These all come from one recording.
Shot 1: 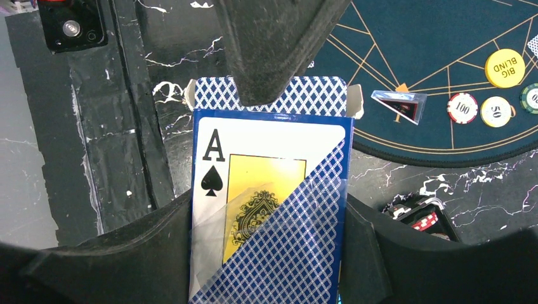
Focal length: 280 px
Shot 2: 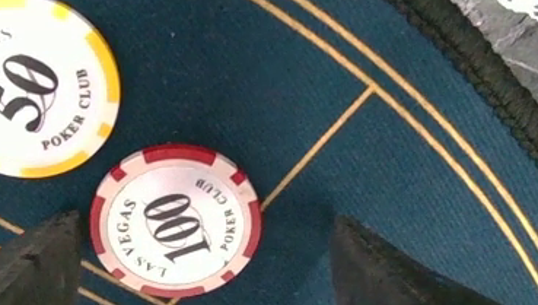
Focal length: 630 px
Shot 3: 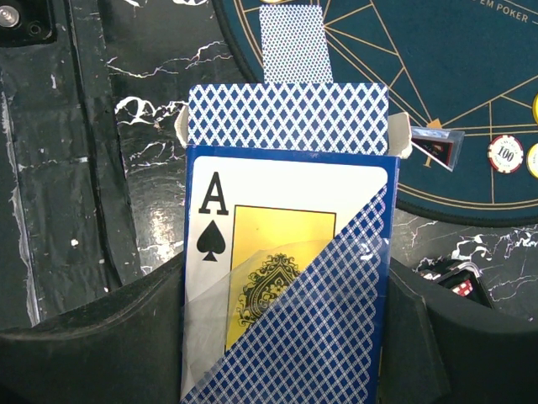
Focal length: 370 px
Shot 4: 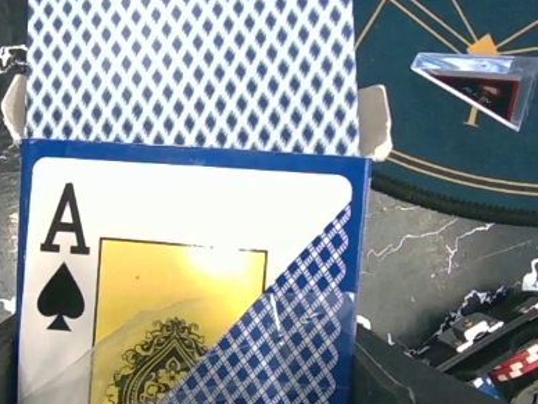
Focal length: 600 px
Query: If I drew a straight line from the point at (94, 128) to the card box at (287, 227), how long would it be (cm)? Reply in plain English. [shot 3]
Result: Between the point at (94, 128) and the card box at (287, 227), the distance is 30.7 cm.
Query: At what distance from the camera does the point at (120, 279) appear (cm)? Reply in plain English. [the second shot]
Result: The point at (120, 279) lies at roughly 15.0 cm from the camera.
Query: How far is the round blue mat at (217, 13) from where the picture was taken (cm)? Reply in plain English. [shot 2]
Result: The range from the camera to the round blue mat at (217, 13) is 13.0 cm.
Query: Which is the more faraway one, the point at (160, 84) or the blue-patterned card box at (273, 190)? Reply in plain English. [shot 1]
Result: Comparing how far the point at (160, 84) and the blue-patterned card box at (273, 190) are from the camera, the farther is the point at (160, 84).
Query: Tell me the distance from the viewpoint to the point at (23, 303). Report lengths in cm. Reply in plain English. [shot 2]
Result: The depth of the point at (23, 303) is 10.5 cm.
